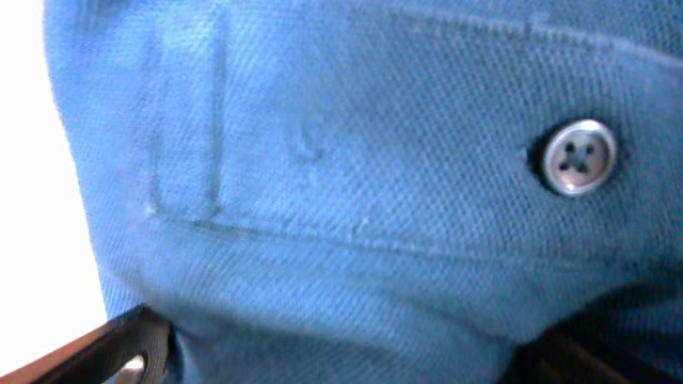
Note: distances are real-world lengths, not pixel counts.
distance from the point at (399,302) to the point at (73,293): 0.10 m
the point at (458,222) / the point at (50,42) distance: 0.09 m
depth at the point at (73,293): 0.11 m
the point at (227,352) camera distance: 0.08 m
